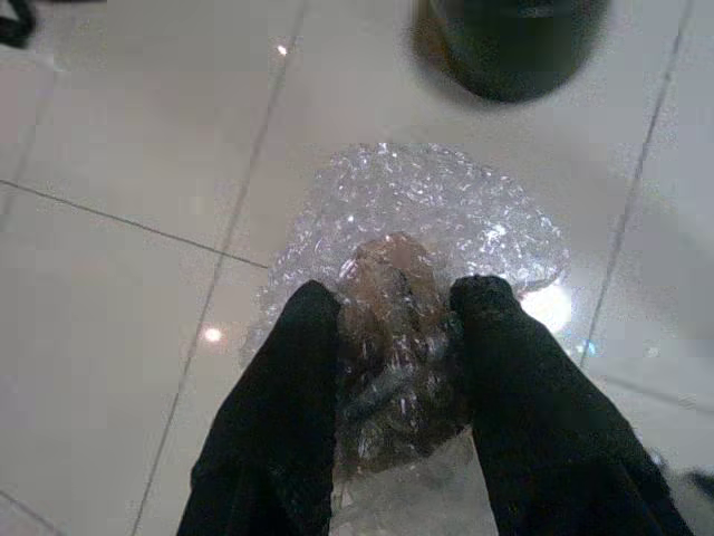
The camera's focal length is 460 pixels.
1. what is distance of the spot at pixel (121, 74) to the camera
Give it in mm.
Its depth is about 877 millimeters.
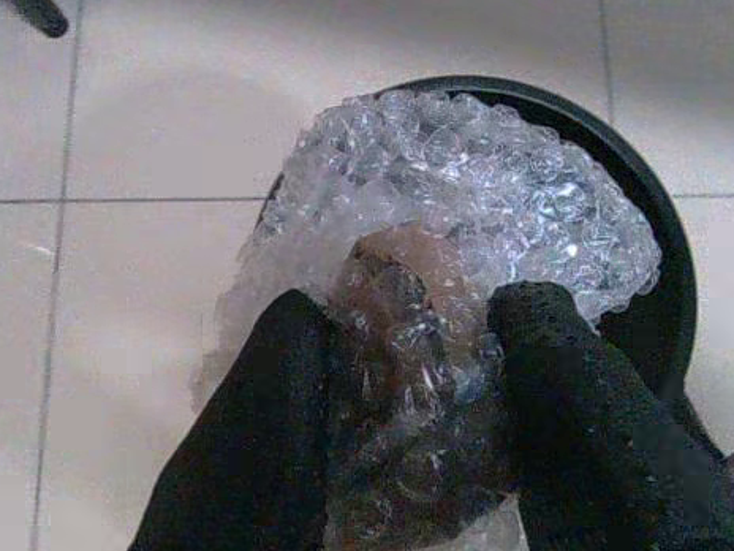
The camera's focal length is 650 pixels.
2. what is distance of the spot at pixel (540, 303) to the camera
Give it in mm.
Its depth is about 83 millimeters.
